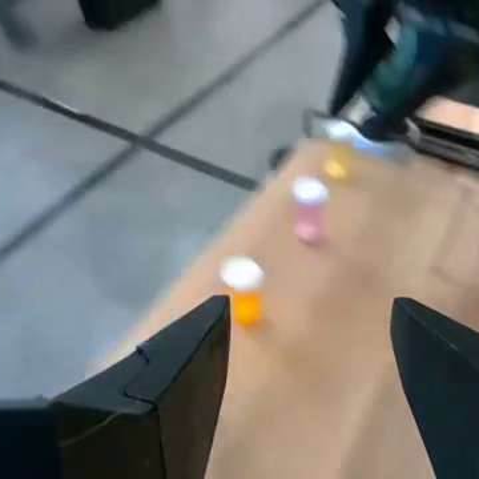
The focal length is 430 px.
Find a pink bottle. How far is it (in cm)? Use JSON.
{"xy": [310, 192], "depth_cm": 37.8}
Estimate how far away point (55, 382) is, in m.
1.384
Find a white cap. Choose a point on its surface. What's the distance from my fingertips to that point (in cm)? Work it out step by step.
Where the fingertips would meet: pixel (319, 318), depth: about 11.0 cm
White cap: pixel (242, 274), depth: about 31.9 cm
Ahead = object depth - fingertip depth = 31.9 - 11.0 = 20.9 cm
Right of the fingertips: about -3.7 cm
Down from the fingertips: about 0.4 cm
Straight-line distance = sqrt(ahead^2 + right^2 + down^2) = sqrt(20.9^2 + (-3.7)^2 + 0.4^2) = 21.2 cm
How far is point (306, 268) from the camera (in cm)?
39.9
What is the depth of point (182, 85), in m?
2.553
